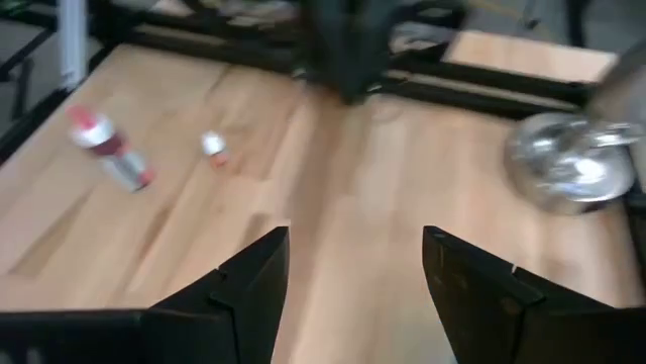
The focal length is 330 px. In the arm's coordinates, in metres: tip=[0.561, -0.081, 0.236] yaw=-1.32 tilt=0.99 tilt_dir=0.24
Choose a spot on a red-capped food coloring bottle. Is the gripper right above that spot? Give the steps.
Red-capped food coloring bottle: pixel (95, 135)
Spot straight below the gripper: (334, 354)
Error right in the picture ≈ -0.228 m
Error up in the picture ≈ 0.166 m
Picture right, in the arm's axes = (cos(yaw), sin(yaw)) = (cos(-1.32), sin(-1.32)) = (0.248, -0.969)
Picture up, in the arm's axes = (-sin(yaw), cos(yaw)) = (0.969, 0.248)
Move = error right · picture right + error up · picture up = -0.228 · (0.248, -0.969) + 0.166 · (0.969, 0.248) = (0.104, 0.262) m
New position = tip + move = (0.561, -0.081) + (0.104, 0.262) = (0.665, 0.181) m
Distance to move = √(0.104² + 0.262²) = 0.282 m
Lined up (within 0.02 m)? 0.282 ≥ 0.02, so no
